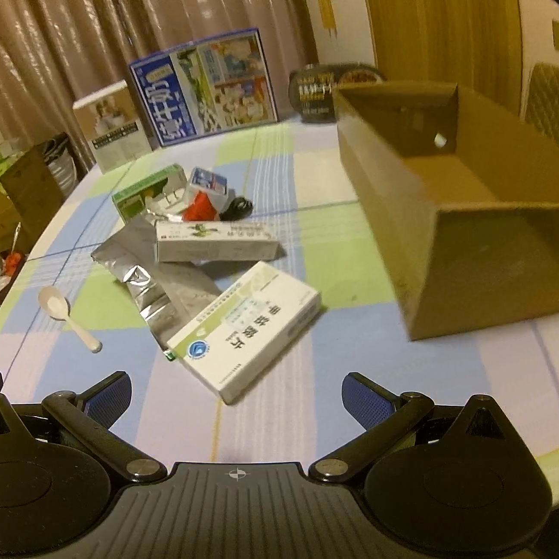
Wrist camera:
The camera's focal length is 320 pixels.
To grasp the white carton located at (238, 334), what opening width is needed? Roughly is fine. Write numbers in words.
seventy-four millimetres
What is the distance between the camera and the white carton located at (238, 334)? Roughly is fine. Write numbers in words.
two hundred fifty-nine millimetres
